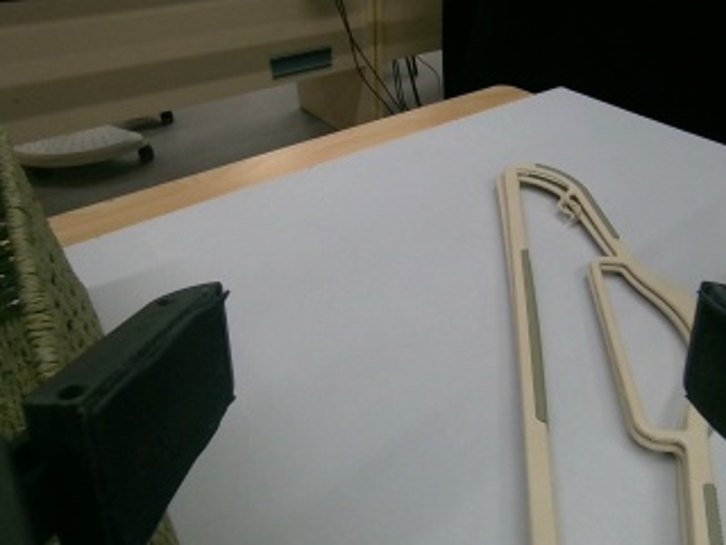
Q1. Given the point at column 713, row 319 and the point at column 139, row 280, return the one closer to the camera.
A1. point at column 713, row 319

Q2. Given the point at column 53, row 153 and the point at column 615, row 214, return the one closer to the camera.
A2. point at column 615, row 214

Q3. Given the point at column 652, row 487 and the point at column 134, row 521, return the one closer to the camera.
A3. point at column 134, row 521

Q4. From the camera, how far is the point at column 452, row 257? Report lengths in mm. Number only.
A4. 378

